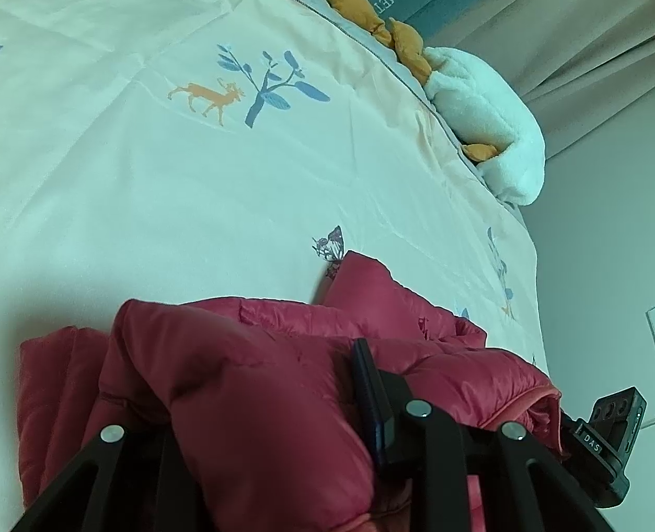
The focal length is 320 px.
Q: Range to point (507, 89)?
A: About 64.2 cm from the camera.
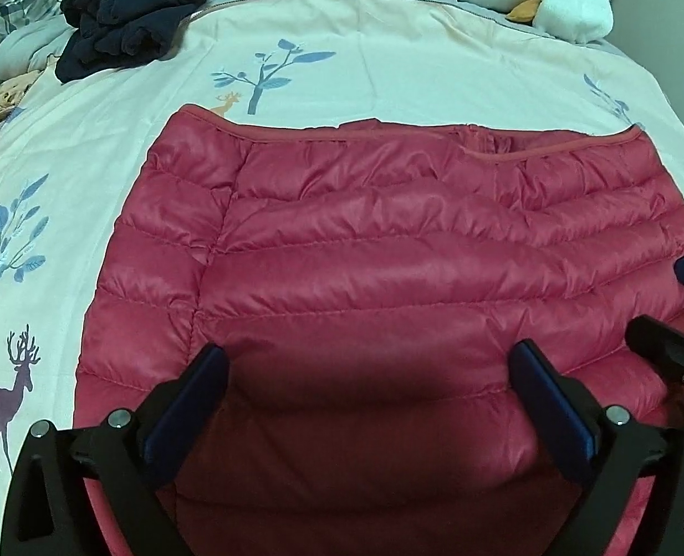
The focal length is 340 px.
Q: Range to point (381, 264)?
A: About 12.0 cm from the camera.
